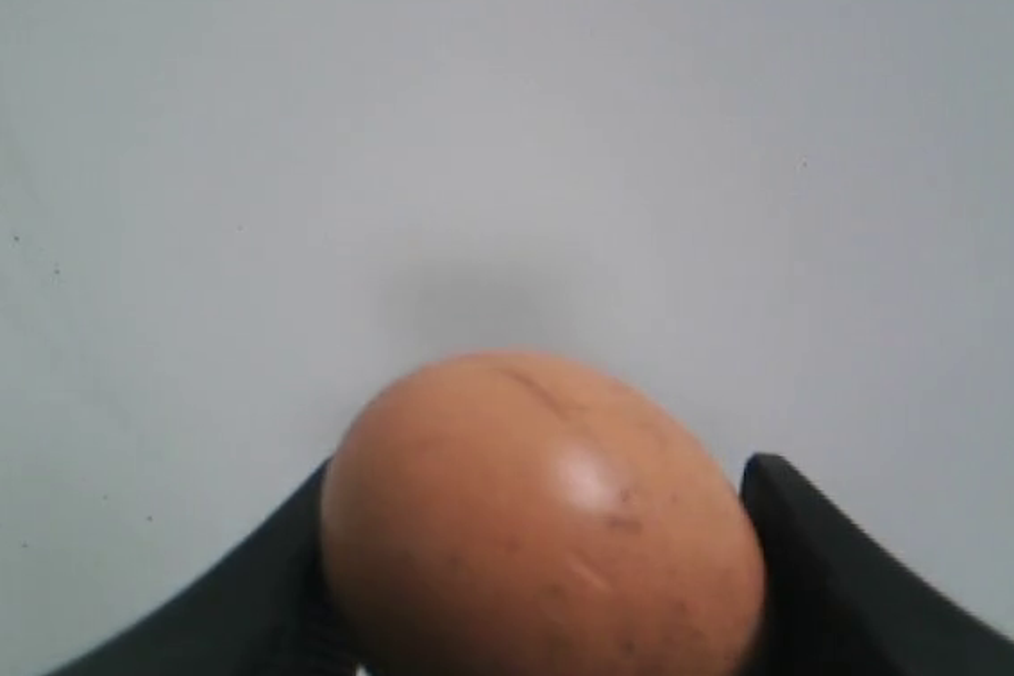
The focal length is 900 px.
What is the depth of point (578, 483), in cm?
8.8
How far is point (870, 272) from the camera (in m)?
0.311
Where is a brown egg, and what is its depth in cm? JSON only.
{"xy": [542, 560], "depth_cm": 8.5}
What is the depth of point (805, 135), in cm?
30.7
